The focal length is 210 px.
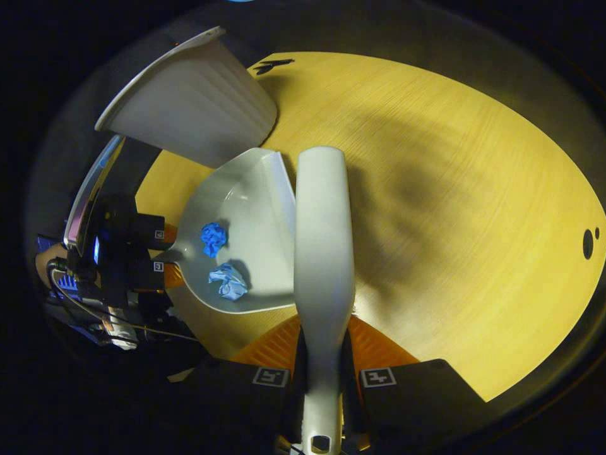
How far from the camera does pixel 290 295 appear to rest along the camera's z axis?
0.225 m

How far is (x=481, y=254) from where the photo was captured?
0.148m

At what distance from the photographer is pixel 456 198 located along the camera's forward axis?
171 mm

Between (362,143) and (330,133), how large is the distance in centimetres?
4.5

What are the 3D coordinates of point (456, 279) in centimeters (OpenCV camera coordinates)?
(15.8, 6.0, 15.8)

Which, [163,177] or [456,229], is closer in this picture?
[456,229]

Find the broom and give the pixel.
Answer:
(324, 240)

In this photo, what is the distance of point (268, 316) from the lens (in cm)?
24.8

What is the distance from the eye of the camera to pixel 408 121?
196 millimetres

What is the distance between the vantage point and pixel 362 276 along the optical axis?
0.203m

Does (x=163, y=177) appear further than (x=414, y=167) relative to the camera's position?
Yes

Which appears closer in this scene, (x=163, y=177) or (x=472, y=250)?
(x=472, y=250)

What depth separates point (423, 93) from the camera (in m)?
0.184

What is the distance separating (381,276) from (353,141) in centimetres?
18.3

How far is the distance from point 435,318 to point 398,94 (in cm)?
32.9

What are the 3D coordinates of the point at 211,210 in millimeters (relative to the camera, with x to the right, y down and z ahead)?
(-133, -28, 269)

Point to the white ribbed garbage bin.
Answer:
(194, 107)

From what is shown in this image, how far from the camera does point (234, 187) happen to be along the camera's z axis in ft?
0.877

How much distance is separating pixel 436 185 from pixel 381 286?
0.141 meters
